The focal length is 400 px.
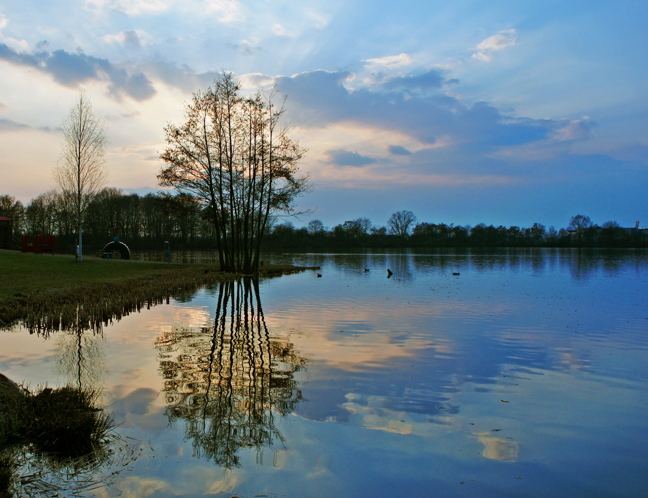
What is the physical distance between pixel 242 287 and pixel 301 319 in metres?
11.7

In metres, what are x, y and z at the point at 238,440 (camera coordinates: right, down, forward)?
(-1.10, 2.47, 5.15)

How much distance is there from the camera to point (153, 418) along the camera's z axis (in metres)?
5.75

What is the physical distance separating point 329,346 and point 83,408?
234 inches

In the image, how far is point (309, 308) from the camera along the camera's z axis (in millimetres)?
16938

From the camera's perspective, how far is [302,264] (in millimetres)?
52094

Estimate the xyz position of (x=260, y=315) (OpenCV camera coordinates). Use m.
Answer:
(-2.41, 2.51, 15.02)

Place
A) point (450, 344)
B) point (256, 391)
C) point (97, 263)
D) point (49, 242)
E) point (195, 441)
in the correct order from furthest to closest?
point (49, 242)
point (97, 263)
point (450, 344)
point (256, 391)
point (195, 441)

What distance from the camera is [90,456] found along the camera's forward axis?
461cm

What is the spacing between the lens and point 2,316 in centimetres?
1260

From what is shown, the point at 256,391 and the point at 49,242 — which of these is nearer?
the point at 256,391

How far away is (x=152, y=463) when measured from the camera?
15.1ft

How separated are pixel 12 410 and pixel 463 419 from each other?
6187 millimetres

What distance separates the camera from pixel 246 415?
19.0ft

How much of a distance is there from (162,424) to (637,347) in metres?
11.7

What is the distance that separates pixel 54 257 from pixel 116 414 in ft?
102

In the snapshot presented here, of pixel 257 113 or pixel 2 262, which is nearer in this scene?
pixel 2 262

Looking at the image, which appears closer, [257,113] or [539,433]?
[539,433]

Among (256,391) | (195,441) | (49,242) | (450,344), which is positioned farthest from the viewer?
(49,242)

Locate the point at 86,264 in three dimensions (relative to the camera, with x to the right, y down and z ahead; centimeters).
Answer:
(-1650, 111, 2772)

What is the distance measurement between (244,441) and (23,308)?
41.0 ft

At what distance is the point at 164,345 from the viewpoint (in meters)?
10.0

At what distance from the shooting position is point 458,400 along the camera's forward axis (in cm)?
678
